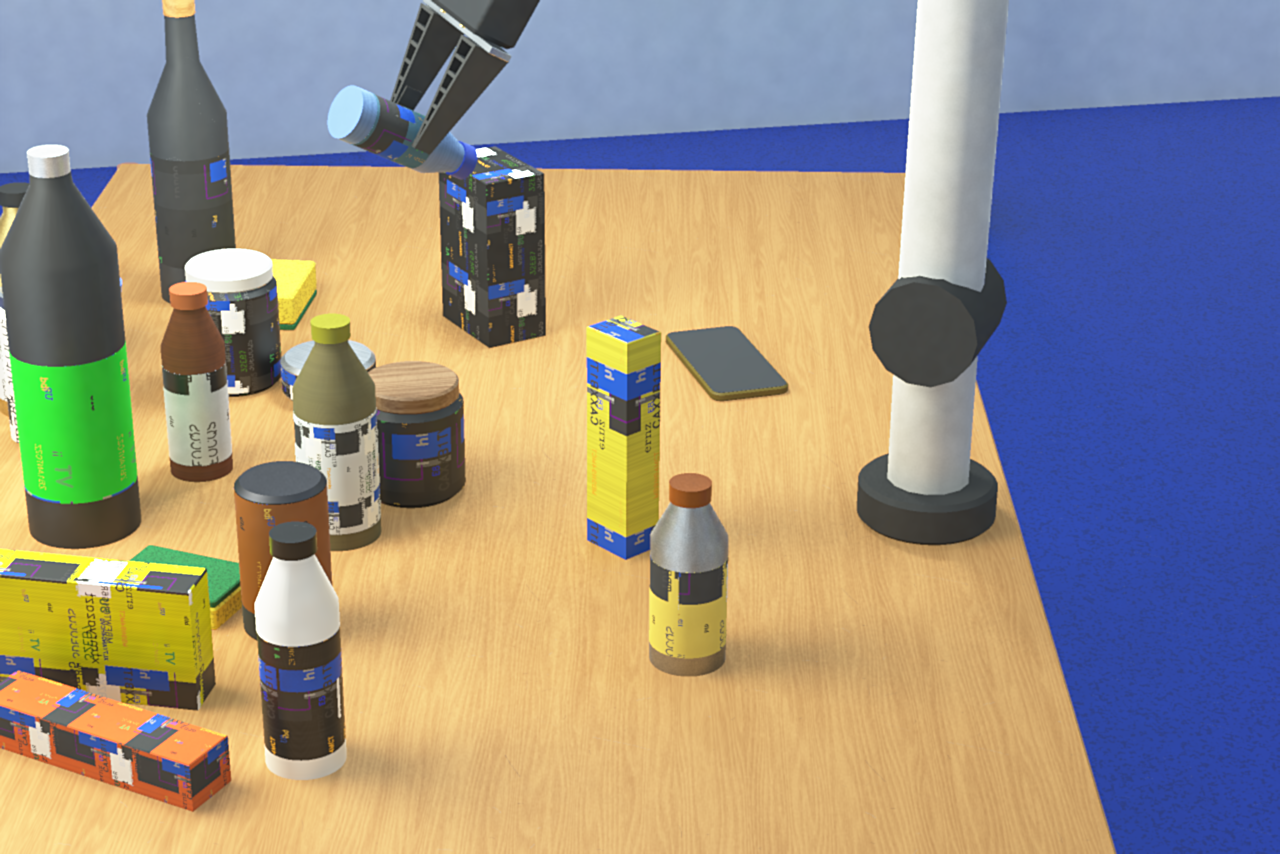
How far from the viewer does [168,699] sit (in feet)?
5.306

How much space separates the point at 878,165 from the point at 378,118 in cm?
364.9

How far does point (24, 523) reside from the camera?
187.4 centimetres

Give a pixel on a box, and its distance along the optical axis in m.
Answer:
[494, 249], 2.174 m

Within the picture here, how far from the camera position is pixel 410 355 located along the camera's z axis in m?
2.195

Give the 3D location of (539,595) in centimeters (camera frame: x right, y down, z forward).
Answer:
(-7.6, 12.7, 177.2)

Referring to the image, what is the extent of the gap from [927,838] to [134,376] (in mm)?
972

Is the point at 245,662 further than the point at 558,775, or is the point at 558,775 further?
the point at 245,662

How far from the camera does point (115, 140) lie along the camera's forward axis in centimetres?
537.3

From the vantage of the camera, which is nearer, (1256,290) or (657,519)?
(657,519)

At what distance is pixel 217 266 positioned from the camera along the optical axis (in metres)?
2.081

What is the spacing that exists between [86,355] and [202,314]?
0.149 metres

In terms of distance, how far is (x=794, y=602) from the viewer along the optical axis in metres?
1.765

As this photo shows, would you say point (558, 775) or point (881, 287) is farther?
point (881, 287)

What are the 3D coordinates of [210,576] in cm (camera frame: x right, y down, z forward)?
(-31.9, 11.1, 174.3)

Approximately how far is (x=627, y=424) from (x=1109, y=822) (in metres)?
1.465

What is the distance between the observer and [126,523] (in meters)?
1.850

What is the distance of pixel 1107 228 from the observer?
5.064 m
